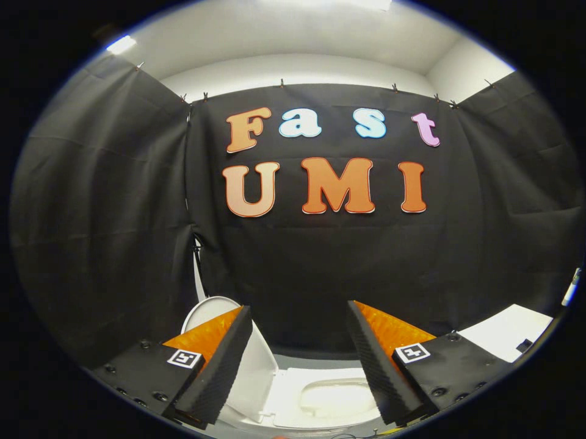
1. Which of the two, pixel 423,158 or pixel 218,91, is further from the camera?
pixel 218,91
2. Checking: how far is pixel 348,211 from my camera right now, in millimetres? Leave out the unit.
996
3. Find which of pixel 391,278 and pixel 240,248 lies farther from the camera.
pixel 240,248
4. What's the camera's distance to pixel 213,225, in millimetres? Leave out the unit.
1180
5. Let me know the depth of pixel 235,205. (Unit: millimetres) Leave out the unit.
1109
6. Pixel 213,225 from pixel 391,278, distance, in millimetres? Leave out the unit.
1115
